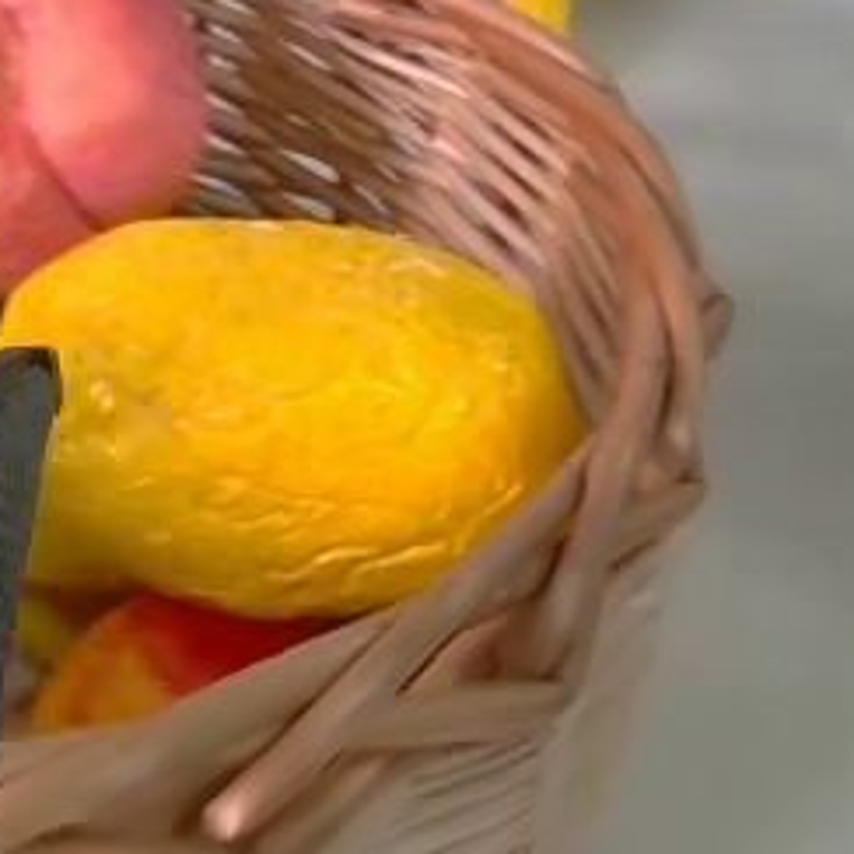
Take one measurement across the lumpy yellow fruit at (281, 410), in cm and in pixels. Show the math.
Real span ≈ 5.0 cm
Edge pixels: (281, 222), (281, 614)
Apparent span = 614 − 222 = 392 px
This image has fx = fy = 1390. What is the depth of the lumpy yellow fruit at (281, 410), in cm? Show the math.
Distance from the camera = focal length × real span ÷ apparent span = 1390 × 5.0 ÷ 392 = 17.7 cm
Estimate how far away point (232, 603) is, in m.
0.17
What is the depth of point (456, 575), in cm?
12.5
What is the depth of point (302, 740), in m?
0.11
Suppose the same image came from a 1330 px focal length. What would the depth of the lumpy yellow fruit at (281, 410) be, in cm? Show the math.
Distance from the camera = focal length × real span ÷ apparent span = 1330 × 5.0 ÷ 392 = 17.0 cm
